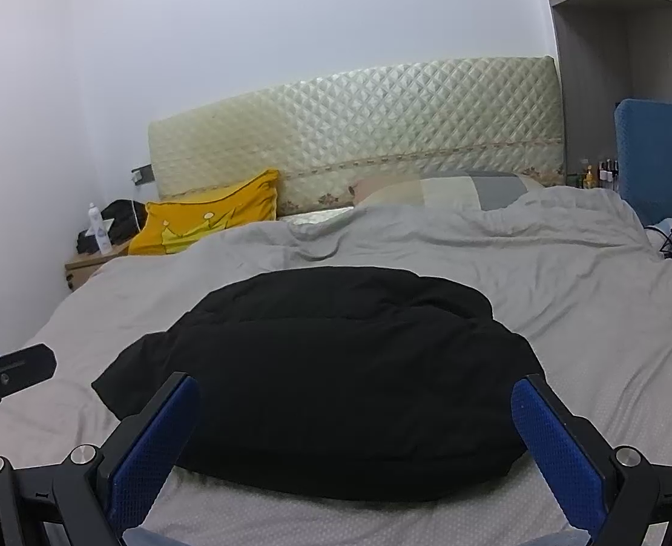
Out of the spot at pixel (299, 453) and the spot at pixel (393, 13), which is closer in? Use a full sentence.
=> Checking the spot at pixel (299, 453) against the spot at pixel (393, 13), the one with less depth is the spot at pixel (299, 453).
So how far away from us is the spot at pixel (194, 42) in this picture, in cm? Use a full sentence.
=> As far as I can tell, the spot at pixel (194, 42) is 128.3 centimeters from the camera.
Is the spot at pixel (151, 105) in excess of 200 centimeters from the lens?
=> No
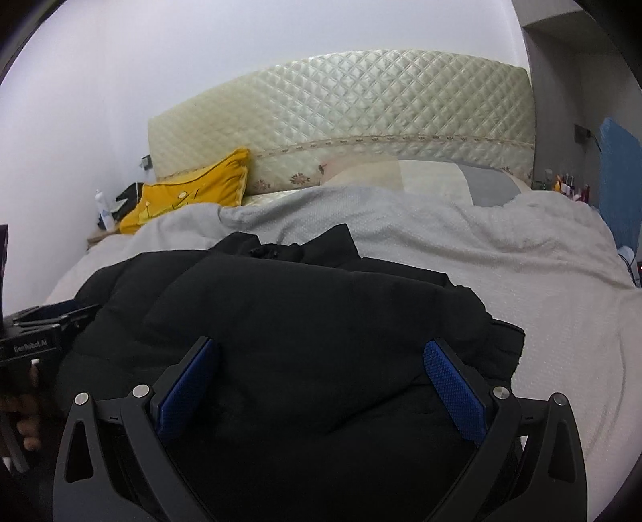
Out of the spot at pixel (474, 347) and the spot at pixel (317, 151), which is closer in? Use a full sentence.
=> Checking the spot at pixel (474, 347) against the spot at pixel (317, 151), the one with less depth is the spot at pixel (474, 347).
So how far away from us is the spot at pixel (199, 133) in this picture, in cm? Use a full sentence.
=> As far as I can tell, the spot at pixel (199, 133) is 83.6 centimeters from the camera.
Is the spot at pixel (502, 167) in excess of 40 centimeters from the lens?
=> Yes
